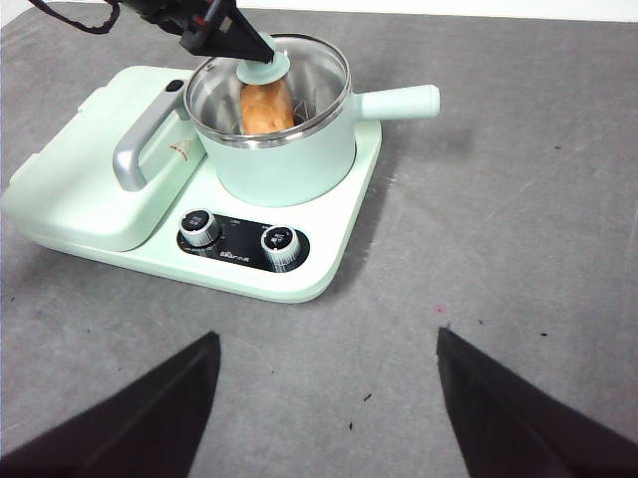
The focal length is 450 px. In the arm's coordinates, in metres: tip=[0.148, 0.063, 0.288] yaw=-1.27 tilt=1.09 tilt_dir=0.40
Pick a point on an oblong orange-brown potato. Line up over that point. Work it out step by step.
Oblong orange-brown potato: pixel (264, 109)
Spot straight below the gripper: below the image
Gap right in the image ~ -0.079 m
Gap up in the image ~ 0.301 m
Image right, in the arm's axes = (cos(yaw), sin(yaw)) = (cos(-1.27), sin(-1.27)) = (0.296, -0.955)
Image up, in the arm's axes = (-sin(yaw), cos(yaw)) = (0.955, 0.296)
Move = gap right * image right + gap up * image up = -0.079 * (0.296, -0.955) + 0.301 * (0.955, 0.296) = (0.264, 0.165) m
Goal = tip + move = (0.148, 0.063) + (0.264, 0.165) = (0.412, 0.228) m
Length of the move = sqrt(0.264**2 + 0.165**2) = 0.311 m
Lined up before moving (within 0.02 m)? 0.311 >= 0.02, so no
